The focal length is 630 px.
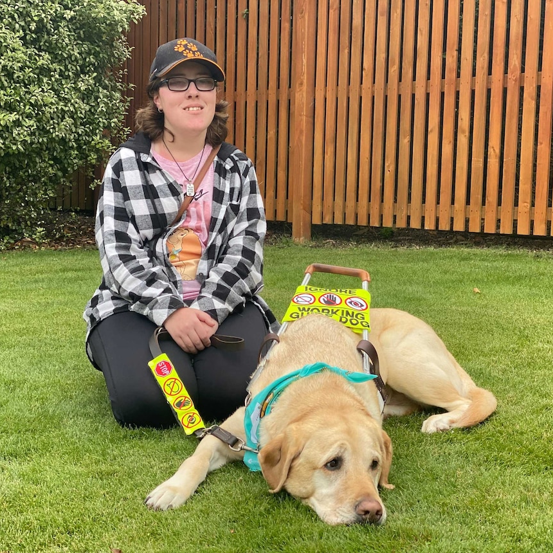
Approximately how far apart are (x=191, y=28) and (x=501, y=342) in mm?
7152

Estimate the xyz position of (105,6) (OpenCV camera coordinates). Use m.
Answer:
(-2.28, -3.62, 8.38)

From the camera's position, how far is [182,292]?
3.33m

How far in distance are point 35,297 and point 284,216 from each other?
3724 mm

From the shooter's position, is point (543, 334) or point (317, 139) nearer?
point (543, 334)

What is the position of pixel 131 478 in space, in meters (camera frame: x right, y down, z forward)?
(-0.56, 0.78, 2.42)

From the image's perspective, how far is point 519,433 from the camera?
2.77 meters

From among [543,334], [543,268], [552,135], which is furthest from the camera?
[552,135]

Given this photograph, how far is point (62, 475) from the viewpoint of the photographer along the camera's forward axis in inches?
95.0

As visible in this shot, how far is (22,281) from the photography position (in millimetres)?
6379

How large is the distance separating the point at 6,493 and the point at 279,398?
105cm

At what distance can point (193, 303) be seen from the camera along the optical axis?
10.5ft

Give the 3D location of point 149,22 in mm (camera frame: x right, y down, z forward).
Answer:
(-1999, -4003, 9852)

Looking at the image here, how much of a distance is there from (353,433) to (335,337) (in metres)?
0.81

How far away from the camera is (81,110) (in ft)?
27.2

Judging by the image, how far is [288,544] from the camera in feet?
6.36

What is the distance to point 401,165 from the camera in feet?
24.8

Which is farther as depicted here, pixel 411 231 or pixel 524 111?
pixel 411 231

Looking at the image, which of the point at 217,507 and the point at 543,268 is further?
the point at 543,268

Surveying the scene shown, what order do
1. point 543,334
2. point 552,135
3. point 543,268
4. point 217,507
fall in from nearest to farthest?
point 217,507 < point 543,334 < point 543,268 < point 552,135

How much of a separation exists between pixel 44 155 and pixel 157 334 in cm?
604

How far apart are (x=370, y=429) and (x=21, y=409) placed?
1.82m

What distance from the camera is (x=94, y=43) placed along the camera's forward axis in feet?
28.6
